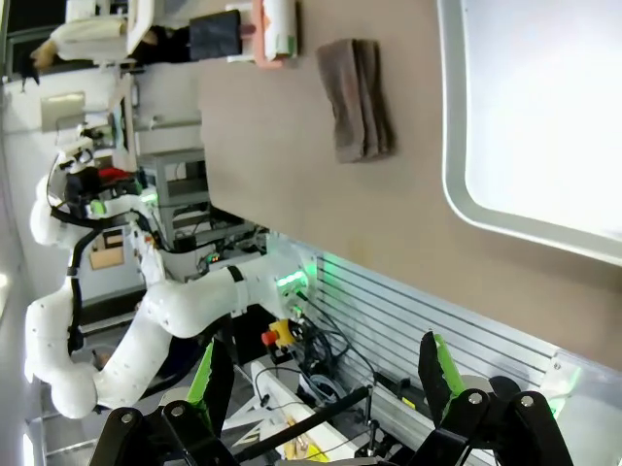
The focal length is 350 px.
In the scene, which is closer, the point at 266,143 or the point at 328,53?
the point at 328,53

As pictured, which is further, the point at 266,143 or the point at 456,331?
the point at 266,143

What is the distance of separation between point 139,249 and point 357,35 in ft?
8.359

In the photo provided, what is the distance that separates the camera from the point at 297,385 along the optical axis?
1.021 meters

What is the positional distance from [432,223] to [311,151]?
0.820ft

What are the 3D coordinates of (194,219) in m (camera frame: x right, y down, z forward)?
(-0.836, -0.141, 2.456)

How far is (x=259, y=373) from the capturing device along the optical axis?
1.044 m

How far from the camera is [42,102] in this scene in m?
3.994

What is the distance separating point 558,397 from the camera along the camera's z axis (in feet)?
1.323

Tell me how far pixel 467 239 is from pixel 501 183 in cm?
8.0

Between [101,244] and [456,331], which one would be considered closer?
[456,331]

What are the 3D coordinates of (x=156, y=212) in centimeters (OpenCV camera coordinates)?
(-94.3, -16.7, 203.0)

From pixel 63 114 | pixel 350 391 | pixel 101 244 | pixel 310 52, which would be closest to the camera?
pixel 310 52

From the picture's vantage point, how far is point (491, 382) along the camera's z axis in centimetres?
51.8

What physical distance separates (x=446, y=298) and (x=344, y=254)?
0.192m

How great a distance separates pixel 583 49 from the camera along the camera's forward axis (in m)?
0.218

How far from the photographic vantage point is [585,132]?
0.799ft

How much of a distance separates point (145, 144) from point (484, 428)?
3.626 metres

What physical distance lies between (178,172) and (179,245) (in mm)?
741

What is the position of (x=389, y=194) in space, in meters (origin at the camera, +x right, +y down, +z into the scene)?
(0.103, -0.060, 0.463)

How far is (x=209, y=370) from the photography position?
0.117m

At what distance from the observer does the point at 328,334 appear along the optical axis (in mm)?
876

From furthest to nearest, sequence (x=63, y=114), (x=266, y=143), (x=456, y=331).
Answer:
(x=63, y=114) → (x=266, y=143) → (x=456, y=331)
